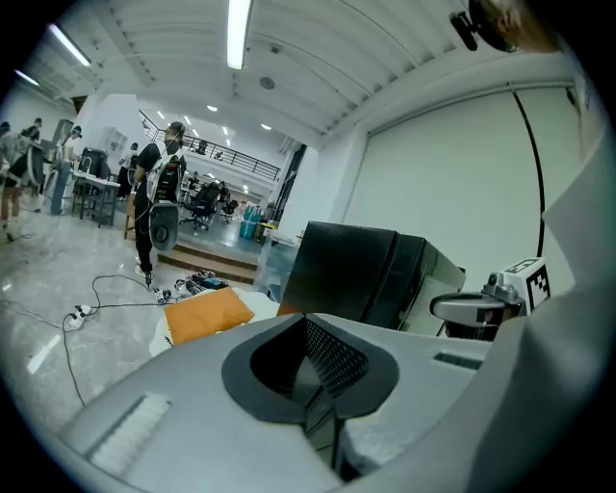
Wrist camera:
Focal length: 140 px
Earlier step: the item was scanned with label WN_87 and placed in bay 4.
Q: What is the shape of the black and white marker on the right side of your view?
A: Square
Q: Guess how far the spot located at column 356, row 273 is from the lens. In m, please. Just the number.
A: 0.24
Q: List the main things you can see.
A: People, ceiling lights, cables, an orange item, a black box-like object, chairs, steps, a railing, a black and white marker
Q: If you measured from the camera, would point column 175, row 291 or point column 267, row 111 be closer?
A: point column 175, row 291
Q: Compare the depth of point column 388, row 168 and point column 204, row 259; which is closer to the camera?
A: point column 388, row 168
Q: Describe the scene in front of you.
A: You are in a bright indoor workspace with a shiny floor, where several people are standing on the left and one has a large pack on their back. Near your gripper there is an orange item on a white surface, with a large black box-like object beside it. Cables lie on the floor, and an upper level with a railing is visible in the background.
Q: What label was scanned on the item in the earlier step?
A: WN_87
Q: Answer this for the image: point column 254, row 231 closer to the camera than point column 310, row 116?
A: No.
